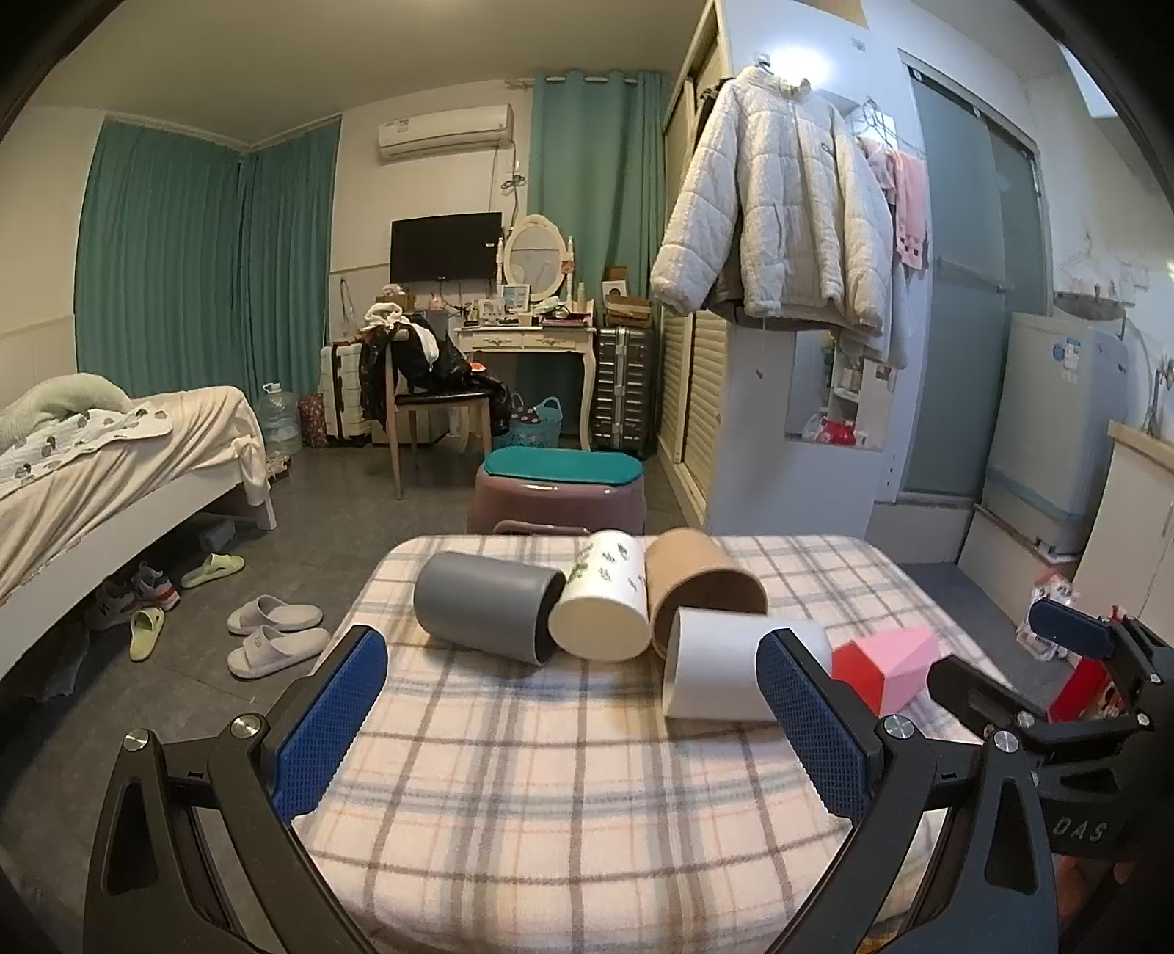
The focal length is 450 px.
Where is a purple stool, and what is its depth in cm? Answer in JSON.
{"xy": [556, 492], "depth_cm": 79.7}
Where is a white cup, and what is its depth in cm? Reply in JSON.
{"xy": [601, 614], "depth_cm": 29.7}
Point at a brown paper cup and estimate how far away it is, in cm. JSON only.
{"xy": [690, 571], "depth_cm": 29.3}
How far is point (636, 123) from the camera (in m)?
2.052
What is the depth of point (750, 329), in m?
1.108
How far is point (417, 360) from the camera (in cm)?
168.9
